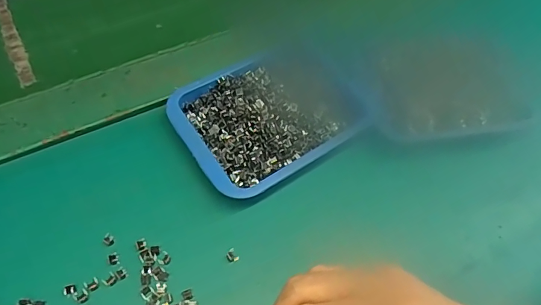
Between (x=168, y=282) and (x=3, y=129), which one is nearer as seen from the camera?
(x=168, y=282)

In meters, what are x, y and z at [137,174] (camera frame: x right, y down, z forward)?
(-0.108, 0.018, 0.340)

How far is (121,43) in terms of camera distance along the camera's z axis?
1.370 ft

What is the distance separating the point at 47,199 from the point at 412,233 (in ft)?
0.937

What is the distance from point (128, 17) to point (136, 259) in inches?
10.20

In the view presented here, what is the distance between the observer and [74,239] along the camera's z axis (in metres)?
0.305

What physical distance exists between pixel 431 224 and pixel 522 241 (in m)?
0.073

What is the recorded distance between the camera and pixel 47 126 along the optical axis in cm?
34.4

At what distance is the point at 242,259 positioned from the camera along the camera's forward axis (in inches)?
12.17

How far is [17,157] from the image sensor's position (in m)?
0.332

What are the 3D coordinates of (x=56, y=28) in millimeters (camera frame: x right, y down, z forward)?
(-213, -123, 417)

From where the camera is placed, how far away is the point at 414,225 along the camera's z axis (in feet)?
1.106

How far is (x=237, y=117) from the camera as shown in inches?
13.60

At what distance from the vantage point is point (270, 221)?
0.323 m

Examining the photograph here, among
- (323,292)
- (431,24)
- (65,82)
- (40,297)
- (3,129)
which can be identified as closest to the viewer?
(323,292)

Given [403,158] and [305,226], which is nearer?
[305,226]

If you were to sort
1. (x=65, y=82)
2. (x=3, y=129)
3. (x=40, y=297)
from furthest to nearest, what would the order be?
1. (x=65, y=82)
2. (x=3, y=129)
3. (x=40, y=297)

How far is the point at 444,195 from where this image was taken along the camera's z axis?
35.4 centimetres

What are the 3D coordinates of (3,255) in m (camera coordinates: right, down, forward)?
(-0.188, 0.073, 0.295)

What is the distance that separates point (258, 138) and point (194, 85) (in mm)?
77

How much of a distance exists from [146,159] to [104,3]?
0.198 meters

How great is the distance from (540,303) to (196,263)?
0.833ft

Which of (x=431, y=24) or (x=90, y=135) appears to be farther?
(x=431, y=24)
